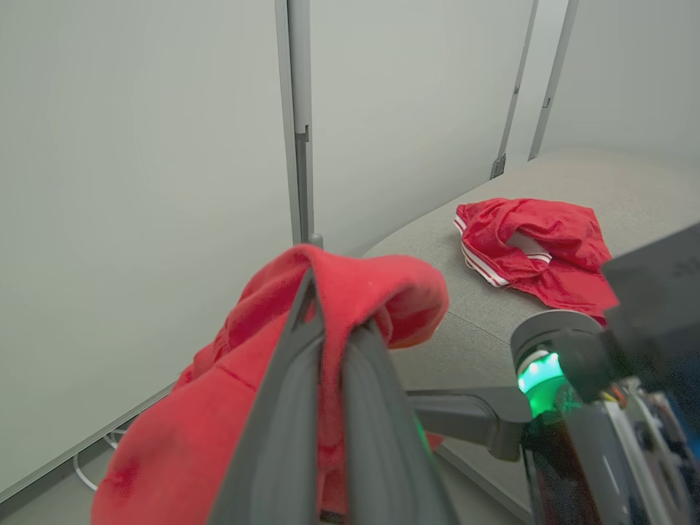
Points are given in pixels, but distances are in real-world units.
The spot at pixel (601, 50) and the spot at pixel (227, 175) sit about 1267 mm from each other.
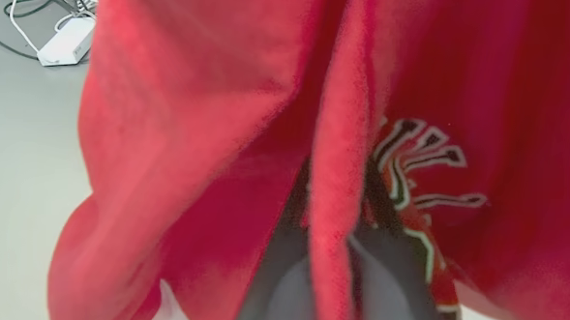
The spot at pixel (11, 248) and the spot at pixel (0, 203) sit about 114 mm from each other.
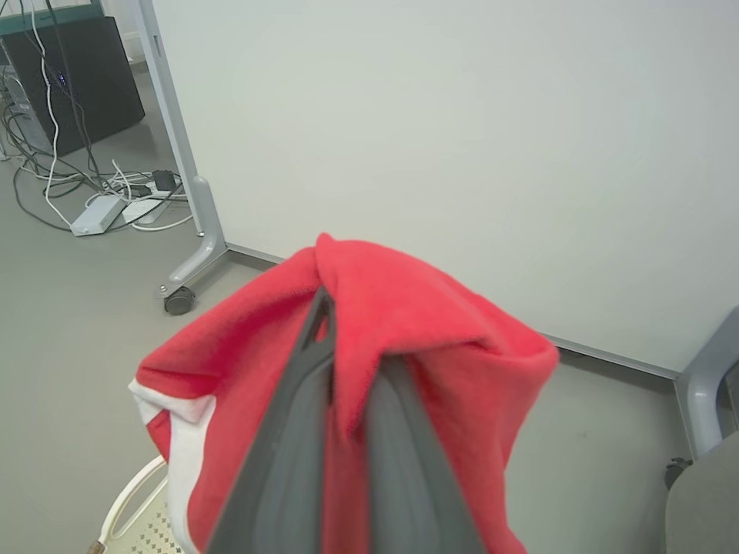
The spot at pixel (135, 482) and the spot at pixel (415, 190) sit about 519 mm from each other.
